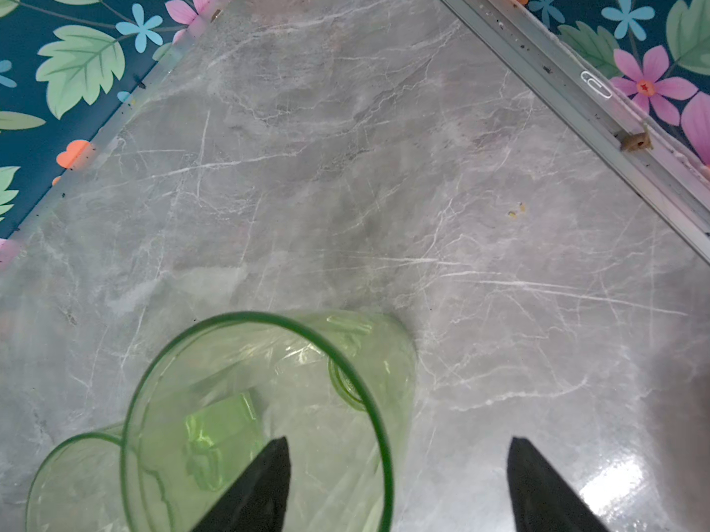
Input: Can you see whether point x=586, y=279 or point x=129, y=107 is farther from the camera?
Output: point x=129, y=107
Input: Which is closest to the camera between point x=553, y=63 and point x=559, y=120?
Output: point x=559, y=120
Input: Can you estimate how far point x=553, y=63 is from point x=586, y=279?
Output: 16.8cm
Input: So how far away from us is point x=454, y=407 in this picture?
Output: 21.0cm
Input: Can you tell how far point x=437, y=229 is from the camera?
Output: 21.9cm
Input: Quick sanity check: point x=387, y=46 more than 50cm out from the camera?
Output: no
